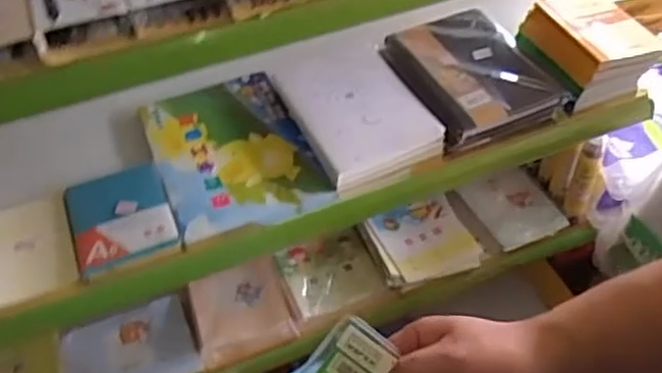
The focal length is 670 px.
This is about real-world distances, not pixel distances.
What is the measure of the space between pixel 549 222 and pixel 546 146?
0.879ft

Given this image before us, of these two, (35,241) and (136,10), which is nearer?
(136,10)

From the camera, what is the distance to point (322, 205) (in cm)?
79.2

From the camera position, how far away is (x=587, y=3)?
90.5 centimetres

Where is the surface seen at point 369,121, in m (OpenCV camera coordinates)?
(0.047, -0.080, 0.834)

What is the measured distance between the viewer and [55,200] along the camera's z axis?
82.0cm

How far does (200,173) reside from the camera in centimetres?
82.7

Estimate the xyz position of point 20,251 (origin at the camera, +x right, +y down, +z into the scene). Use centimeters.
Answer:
(-35.1, 7.3, 76.2)

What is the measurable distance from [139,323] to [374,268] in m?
0.37

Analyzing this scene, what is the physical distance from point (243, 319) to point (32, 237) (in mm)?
336

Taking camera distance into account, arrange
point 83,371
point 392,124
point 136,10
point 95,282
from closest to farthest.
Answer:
point 136,10, point 95,282, point 392,124, point 83,371

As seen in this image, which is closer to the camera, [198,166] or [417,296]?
[198,166]

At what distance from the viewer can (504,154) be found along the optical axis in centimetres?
86.8

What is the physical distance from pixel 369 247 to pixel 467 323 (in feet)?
2.13

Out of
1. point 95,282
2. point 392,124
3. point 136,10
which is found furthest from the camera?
point 392,124

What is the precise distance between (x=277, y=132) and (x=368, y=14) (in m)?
0.29

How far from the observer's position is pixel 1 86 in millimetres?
521

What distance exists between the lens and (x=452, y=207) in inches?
44.33

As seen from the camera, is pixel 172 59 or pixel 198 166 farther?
pixel 198 166

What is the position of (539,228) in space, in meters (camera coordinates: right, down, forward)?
(0.343, 0.070, 1.107)

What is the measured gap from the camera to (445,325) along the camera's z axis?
16.81 inches

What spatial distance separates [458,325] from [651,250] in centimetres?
68.2

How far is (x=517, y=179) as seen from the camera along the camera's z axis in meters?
1.16
